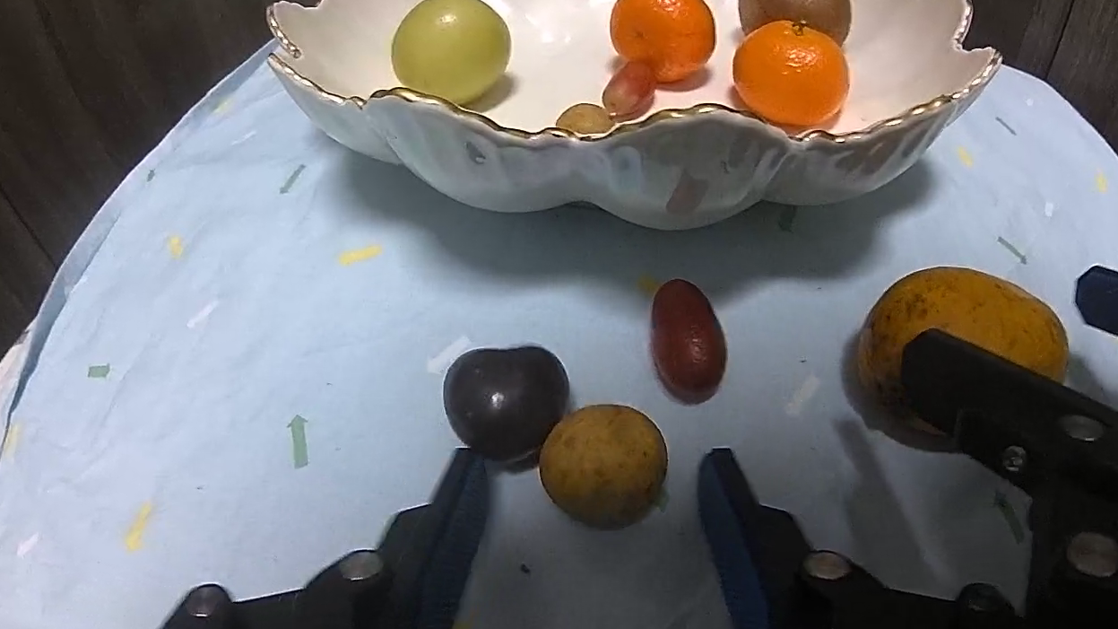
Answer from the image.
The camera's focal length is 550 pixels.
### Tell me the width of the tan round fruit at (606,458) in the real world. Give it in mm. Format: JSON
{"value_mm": 27}

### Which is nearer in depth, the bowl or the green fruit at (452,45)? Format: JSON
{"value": "bowl"}

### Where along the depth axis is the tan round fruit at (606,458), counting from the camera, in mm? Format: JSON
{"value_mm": 107}

